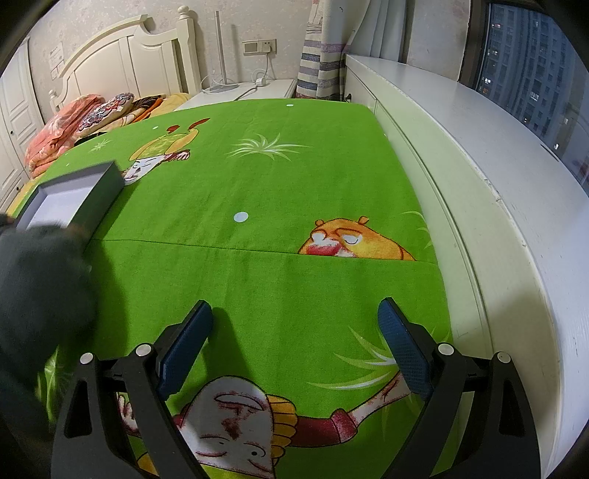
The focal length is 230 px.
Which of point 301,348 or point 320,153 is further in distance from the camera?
point 320,153

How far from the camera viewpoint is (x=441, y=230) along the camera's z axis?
5.16 inches

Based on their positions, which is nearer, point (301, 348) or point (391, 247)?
point (301, 348)

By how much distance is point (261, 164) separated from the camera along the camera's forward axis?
19.4 centimetres

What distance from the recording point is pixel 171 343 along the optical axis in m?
0.072

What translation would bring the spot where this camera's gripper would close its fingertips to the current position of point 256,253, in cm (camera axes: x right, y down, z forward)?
(-2.5, -3.1, 0.7)

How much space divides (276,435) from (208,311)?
0.071 meters

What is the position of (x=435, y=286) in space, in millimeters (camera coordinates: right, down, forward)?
(86, 26, 120)

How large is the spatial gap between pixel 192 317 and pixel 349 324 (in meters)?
0.077

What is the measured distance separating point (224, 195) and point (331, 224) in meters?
0.086

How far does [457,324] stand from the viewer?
10.1 cm

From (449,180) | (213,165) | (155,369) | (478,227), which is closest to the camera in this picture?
(155,369)

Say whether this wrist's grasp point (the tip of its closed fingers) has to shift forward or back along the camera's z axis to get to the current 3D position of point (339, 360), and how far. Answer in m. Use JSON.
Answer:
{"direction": "back", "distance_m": 0.030}

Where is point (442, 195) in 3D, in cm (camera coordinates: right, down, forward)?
(10.1, -3.3, 13.0)

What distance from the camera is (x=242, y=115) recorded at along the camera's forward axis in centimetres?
27.6

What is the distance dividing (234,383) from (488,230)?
5.75 inches

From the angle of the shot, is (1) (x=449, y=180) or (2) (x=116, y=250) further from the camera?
(2) (x=116, y=250)

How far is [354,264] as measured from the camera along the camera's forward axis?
0.429 feet

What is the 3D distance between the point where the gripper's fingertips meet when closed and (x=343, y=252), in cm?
4.2

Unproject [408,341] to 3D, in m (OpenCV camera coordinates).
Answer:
(0.044, 0.038, 0.075)

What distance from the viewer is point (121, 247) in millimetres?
141

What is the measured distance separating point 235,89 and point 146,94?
0.670 meters

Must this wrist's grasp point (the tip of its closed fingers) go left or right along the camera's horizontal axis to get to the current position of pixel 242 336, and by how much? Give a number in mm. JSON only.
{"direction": "left", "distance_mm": 28}

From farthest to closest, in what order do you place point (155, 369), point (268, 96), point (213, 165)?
point (268, 96)
point (213, 165)
point (155, 369)

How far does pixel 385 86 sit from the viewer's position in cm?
21.5

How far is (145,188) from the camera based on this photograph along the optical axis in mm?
184

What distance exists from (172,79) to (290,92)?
748 mm
